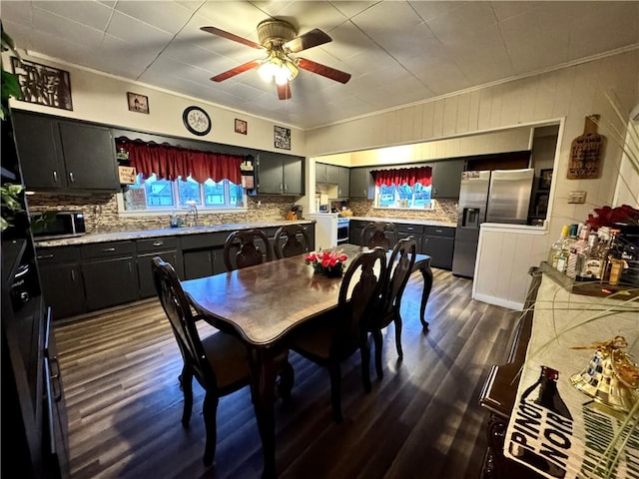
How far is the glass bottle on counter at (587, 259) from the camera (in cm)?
146.7
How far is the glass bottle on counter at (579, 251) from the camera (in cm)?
156.6
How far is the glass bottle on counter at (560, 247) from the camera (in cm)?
185.7
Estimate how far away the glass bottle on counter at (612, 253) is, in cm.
139.1
